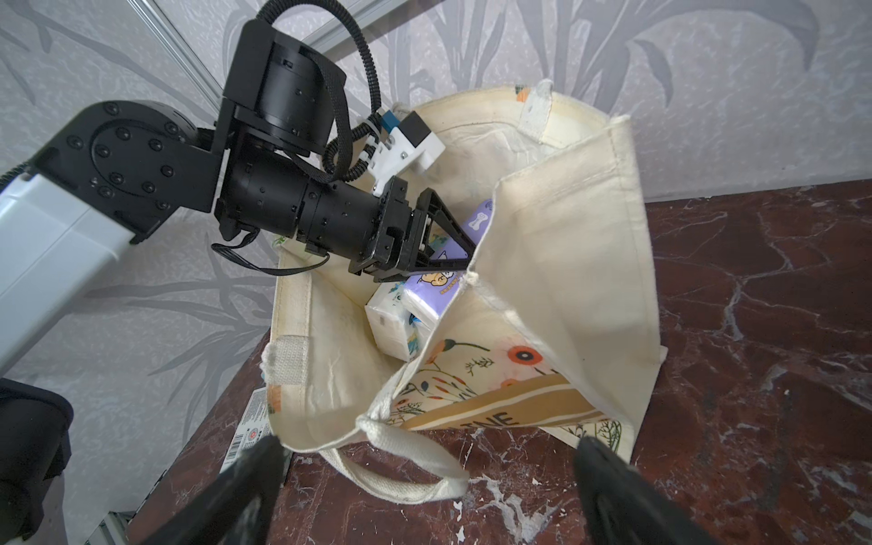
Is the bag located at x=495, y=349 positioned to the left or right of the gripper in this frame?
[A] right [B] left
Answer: A
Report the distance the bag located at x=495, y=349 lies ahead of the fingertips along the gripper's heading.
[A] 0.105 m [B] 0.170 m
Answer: A
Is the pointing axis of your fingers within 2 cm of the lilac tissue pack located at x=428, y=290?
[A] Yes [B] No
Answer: B
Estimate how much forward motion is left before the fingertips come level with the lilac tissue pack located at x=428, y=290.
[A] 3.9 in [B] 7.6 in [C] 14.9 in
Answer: B
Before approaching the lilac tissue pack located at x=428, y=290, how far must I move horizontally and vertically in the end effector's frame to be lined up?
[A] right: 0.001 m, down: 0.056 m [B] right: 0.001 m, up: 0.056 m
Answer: A
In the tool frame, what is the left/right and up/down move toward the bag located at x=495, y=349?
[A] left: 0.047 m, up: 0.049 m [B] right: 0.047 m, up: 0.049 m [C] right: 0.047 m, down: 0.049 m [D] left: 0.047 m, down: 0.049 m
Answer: C
